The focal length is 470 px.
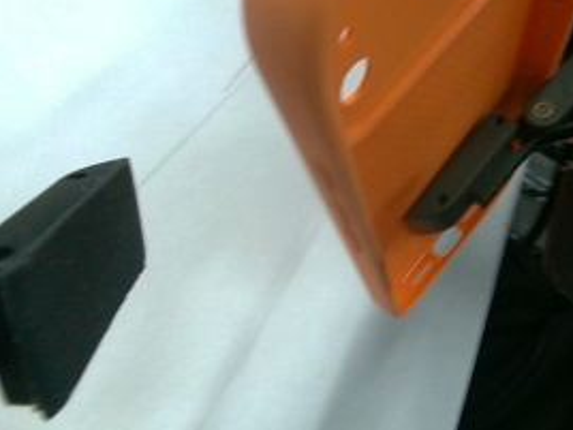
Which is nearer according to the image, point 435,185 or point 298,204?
point 435,185

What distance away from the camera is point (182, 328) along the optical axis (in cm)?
21.5

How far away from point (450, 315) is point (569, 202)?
0.606 ft

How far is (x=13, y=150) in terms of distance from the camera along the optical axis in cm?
23.8

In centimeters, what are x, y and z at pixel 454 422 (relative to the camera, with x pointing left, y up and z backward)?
(-8.4, -10.4, -22.6)

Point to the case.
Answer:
(417,103)

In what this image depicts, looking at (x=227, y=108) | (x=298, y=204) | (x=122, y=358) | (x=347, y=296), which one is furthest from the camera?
(x=227, y=108)

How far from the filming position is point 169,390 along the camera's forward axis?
0.656 feet

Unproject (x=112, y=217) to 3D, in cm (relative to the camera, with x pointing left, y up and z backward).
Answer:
(3.2, 0.0, -8.8)

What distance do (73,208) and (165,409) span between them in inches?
5.72

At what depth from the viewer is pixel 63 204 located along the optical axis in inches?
3.11

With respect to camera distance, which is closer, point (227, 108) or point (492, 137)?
point (492, 137)

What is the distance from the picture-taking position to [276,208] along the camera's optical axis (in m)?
0.262

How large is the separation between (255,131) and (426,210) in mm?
174

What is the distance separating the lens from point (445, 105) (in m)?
0.123

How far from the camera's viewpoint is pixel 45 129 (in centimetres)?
24.8

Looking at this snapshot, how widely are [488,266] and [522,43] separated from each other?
0.177 metres

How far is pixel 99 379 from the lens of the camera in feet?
0.641
